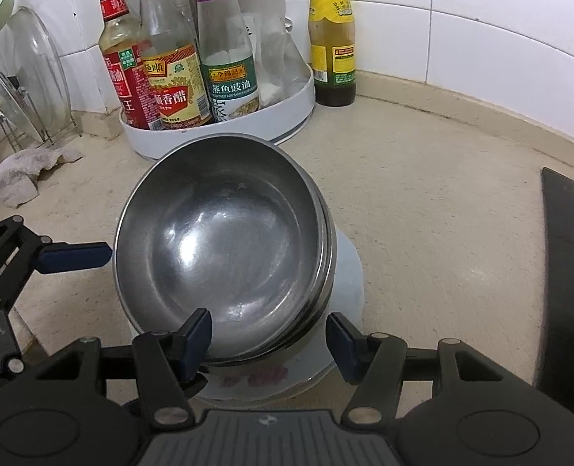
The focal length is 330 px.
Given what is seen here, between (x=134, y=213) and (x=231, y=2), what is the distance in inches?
11.13

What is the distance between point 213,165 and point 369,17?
1.446ft

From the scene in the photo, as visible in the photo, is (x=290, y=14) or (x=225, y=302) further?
(x=290, y=14)

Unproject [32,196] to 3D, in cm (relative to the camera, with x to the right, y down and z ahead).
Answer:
(-40.5, -6.3, 41.1)

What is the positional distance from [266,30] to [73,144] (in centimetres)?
41.6

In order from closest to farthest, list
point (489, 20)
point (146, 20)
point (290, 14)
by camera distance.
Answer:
1. point (146, 20)
2. point (489, 20)
3. point (290, 14)

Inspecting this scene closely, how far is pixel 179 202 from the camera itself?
0.166 metres

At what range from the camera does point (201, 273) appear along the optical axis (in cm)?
15.9

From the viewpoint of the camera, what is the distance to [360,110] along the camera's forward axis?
0.485 m

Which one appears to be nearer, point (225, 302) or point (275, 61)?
point (225, 302)

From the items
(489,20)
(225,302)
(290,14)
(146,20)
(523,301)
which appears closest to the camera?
(225,302)

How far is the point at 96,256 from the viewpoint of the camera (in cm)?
18.9

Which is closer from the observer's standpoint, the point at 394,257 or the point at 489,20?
the point at 394,257

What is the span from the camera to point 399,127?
44.3 cm

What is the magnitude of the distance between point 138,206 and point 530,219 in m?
0.387

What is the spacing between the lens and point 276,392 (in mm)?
182

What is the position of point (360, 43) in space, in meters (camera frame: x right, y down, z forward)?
(0.124, -0.312, 0.470)

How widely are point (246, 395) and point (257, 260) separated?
9.1 cm

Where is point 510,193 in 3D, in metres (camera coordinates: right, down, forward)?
(0.274, -0.049, 0.335)

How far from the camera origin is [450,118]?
1.513 feet

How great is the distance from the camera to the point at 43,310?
0.266m

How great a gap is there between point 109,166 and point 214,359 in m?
0.416

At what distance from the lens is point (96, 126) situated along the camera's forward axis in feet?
1.680
